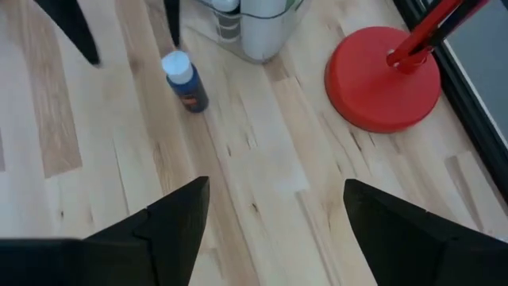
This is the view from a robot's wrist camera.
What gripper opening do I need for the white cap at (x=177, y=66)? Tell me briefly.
0.025 m, roughly.

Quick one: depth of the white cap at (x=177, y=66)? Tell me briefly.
Around 0.250 m.

